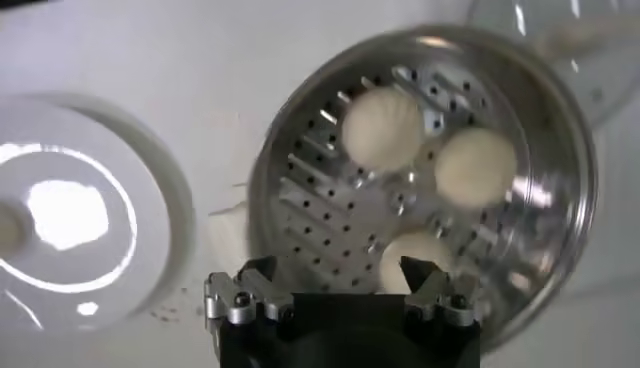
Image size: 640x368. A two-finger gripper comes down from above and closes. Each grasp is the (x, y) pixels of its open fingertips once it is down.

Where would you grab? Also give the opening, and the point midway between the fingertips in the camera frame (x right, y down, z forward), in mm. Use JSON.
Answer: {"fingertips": [[365, 175], [400, 82]], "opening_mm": 90, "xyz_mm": [54, -51, 303]}

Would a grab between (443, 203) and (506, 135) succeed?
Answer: Yes

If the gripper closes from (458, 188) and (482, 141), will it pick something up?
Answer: No

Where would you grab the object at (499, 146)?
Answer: [[450, 206], [490, 122]]

